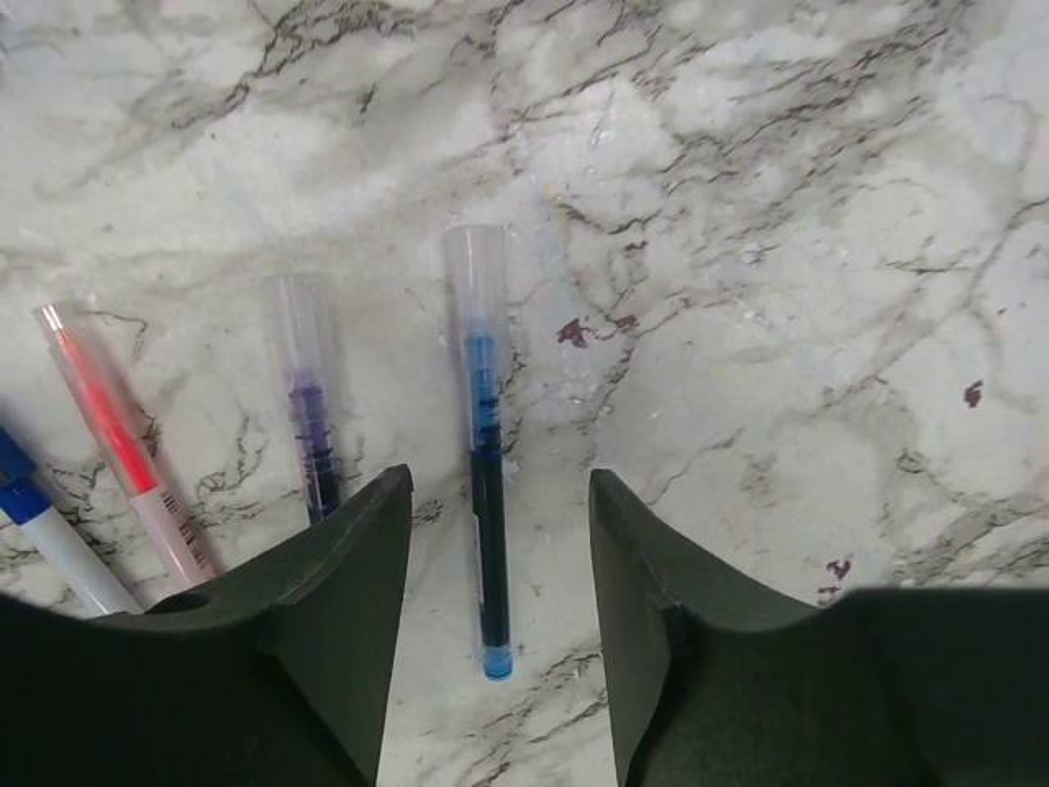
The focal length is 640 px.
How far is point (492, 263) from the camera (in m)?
0.185
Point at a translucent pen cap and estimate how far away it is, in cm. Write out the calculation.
Position in the image: (476, 246)
Edges: (454, 300), (505, 299)
Apparent size = √((505 - 454)² + (300 - 299)²) = 51 px
Actual size ≈ 1.5 cm
Depth = focal length × actual size / apparent size = 640 × 1.5 / 51 = 18.8 cm
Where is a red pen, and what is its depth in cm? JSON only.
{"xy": [77, 359], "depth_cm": 16.6}
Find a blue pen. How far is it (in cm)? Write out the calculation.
Position in the image: (300, 294)
Edges: (286, 400), (337, 396)
Apparent size = √((337 - 286)² + (400 - 396)²) = 51 px
Actual size ≈ 1.4 cm
Depth = focal length × actual size / apparent size = 640 × 1.4 / 51 = 17.6 cm
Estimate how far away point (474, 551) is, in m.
0.203
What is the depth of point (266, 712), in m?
0.067
